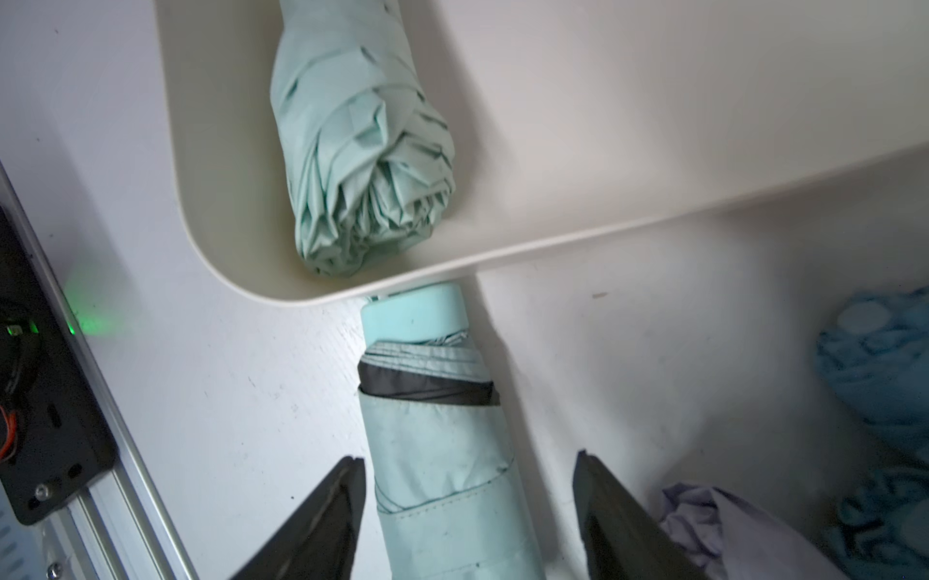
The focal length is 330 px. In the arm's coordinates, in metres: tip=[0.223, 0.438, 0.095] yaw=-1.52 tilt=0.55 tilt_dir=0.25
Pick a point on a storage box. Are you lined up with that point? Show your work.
Storage box: at (630, 113)
Going straight down, the gripper lands at: (482, 416)
Offset right in the picture ≈ 0.075 m
Offset up in the picture ≈ 0.139 m
Picture right, in the arm's axes = (cos(yaw), sin(yaw)) = (cos(-1.52), sin(-1.52)) = (0.051, -0.999)
Picture up, in the arm's axes = (-sin(yaw), cos(yaw)) = (0.999, 0.051)
Move = offset right · picture right + offset up · picture up = 0.075 · (0.051, -0.999) + 0.139 · (0.999, 0.051) = (0.143, -0.068) m
Goal = tip + move = (0.223, 0.438) + (0.143, -0.068) = (0.366, 0.370) m
Distance to move = √(0.143² + (-0.068)²) = 0.158 m
Lined up (within 0.02 m)? 0.158 ≥ 0.02, so no
